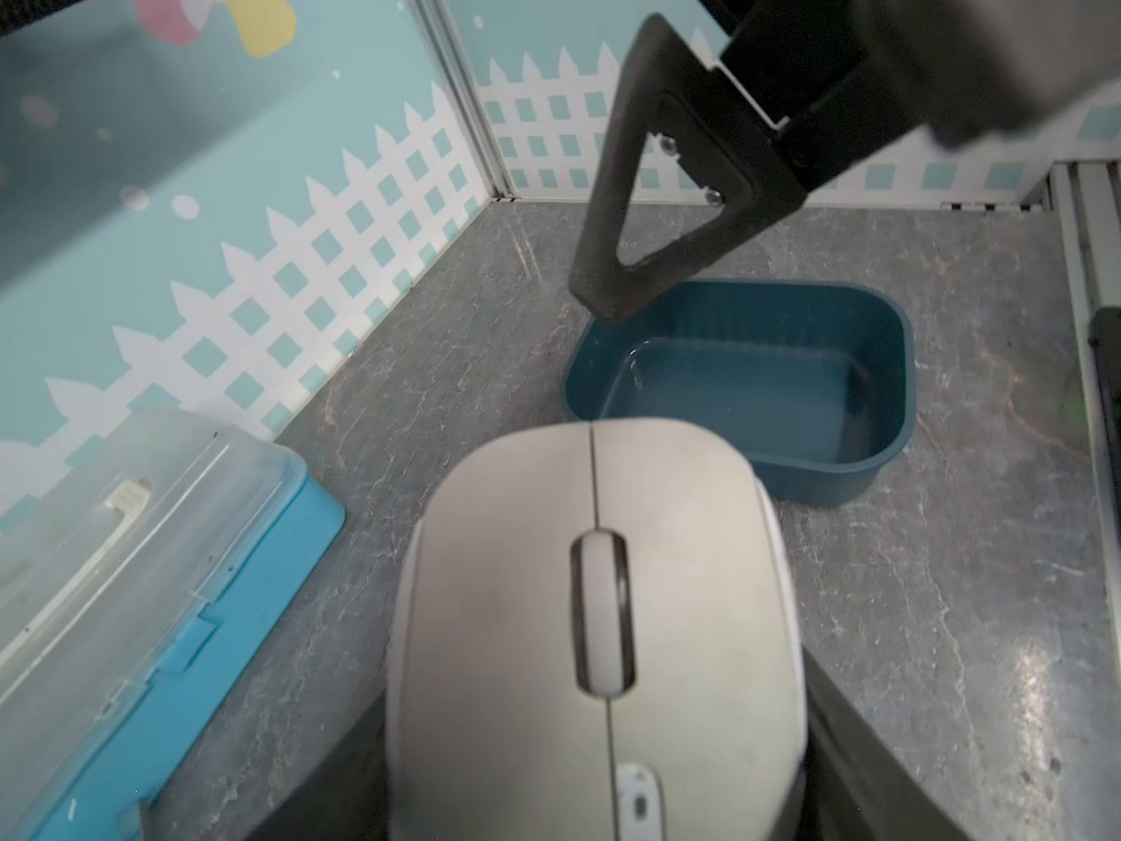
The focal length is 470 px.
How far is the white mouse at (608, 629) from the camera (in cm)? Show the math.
Real span ≈ 5.3 cm
Opposite edges: (393, 629), (796, 629)
Apparent span = 796 − 393 = 403 px
Distance = focal length × real span ÷ apparent span = 470 × 5.3 ÷ 403 = 6.2 cm
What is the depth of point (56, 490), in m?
0.340
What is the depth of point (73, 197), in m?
0.394
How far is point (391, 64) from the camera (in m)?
0.613
